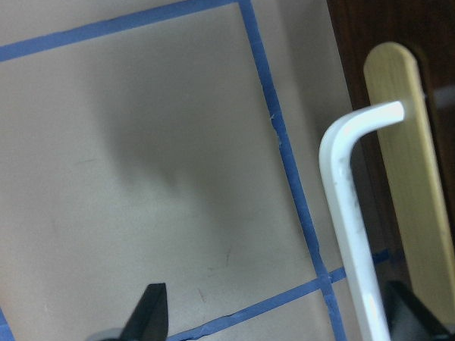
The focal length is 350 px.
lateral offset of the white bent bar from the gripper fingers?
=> 3.3 centimeters right.
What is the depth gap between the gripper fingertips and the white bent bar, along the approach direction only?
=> 1.7 centimeters.
